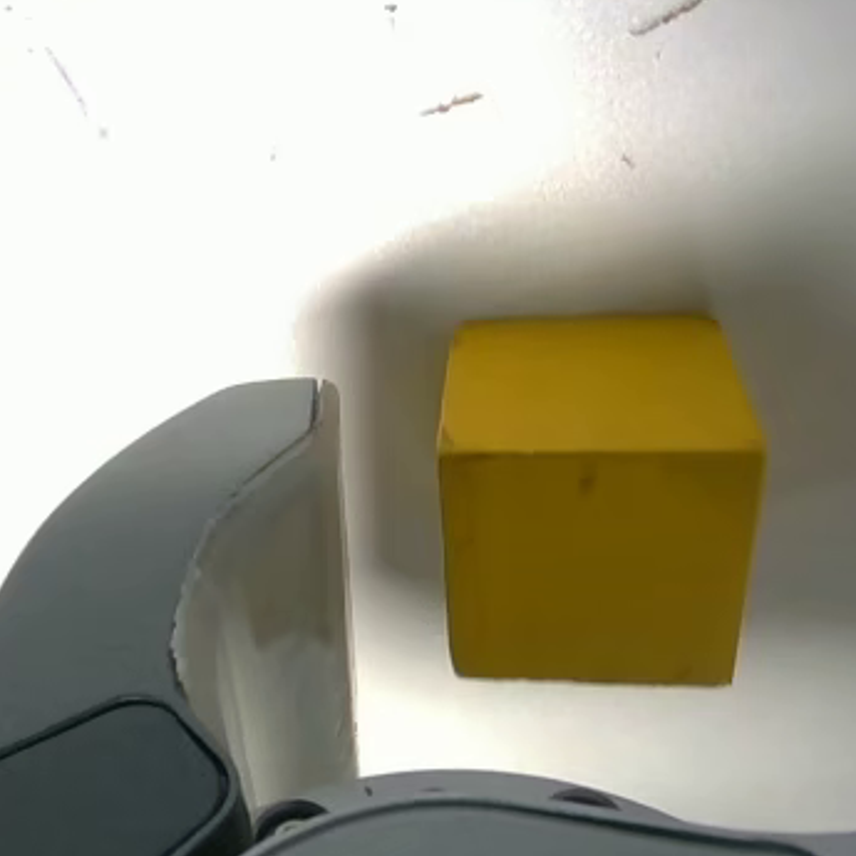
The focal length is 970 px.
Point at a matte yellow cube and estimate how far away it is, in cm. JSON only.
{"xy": [601, 447], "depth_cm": 12.3}
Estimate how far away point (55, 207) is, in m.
0.156
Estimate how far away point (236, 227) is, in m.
0.153
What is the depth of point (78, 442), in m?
0.183
